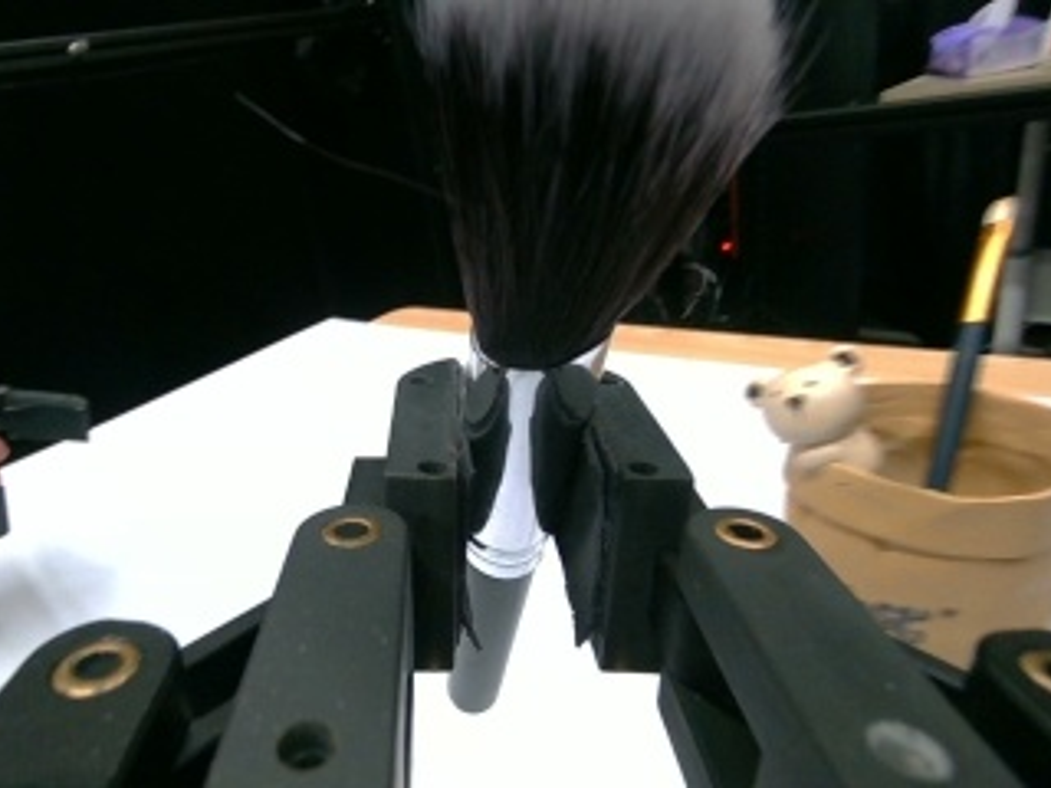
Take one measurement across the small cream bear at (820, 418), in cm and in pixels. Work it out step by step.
Real size: about 2.8 cm
Edge pixels: (800, 369), (838, 460)
Size in the image = sqrt((838 - 800)^2 + (460 - 369)^2) = 99 px
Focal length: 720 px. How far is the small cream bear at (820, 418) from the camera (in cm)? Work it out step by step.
Distance from the camera = focal length * real size / size in the image = 720 * 2.8 / 99 = 20.4 cm
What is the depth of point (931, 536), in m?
0.188
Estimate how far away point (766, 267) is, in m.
1.899
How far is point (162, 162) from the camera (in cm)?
126.0
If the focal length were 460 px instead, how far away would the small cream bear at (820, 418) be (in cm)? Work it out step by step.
Distance from the camera = focal length * real size / size in the image = 460 * 2.8 / 99 = 13.0 cm
